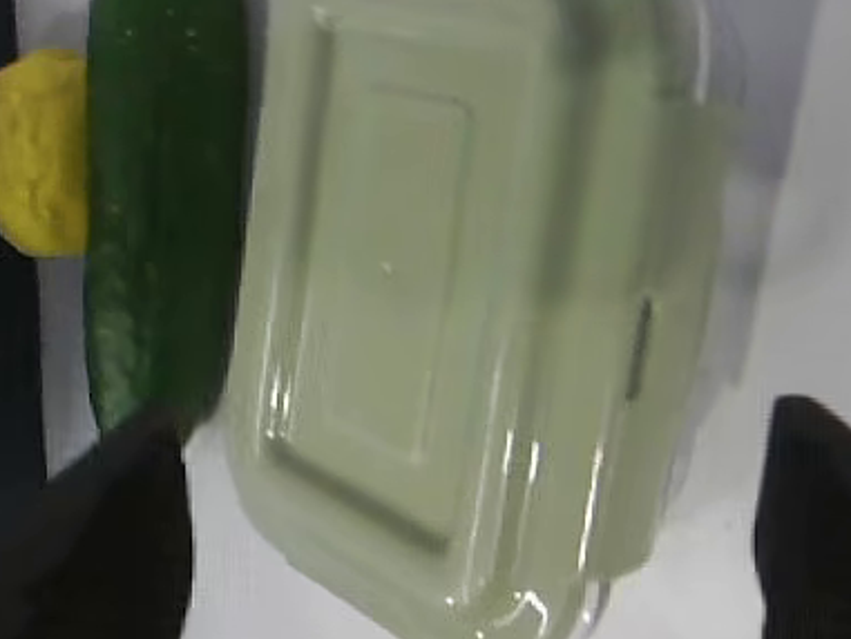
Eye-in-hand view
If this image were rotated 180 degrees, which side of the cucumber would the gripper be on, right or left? left
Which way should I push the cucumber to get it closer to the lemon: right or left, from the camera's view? left
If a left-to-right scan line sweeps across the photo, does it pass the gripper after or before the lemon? after
